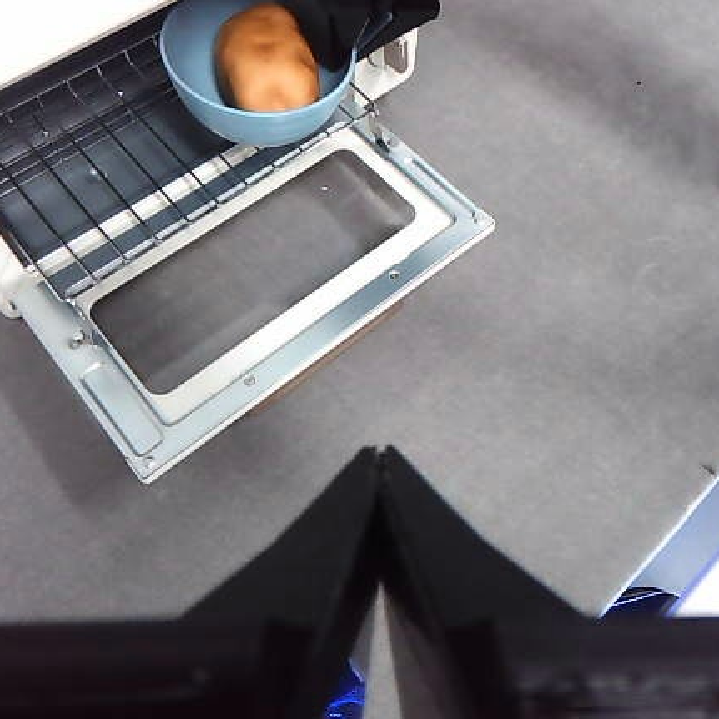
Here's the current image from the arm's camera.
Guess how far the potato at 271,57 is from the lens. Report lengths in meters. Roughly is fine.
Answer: 0.47 m
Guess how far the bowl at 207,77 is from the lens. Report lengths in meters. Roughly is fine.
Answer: 0.49 m
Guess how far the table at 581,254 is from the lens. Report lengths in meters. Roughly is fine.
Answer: 0.58 m
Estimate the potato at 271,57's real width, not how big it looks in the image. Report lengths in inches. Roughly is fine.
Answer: 2 in
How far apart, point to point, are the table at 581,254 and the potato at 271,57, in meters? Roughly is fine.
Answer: 0.27 m
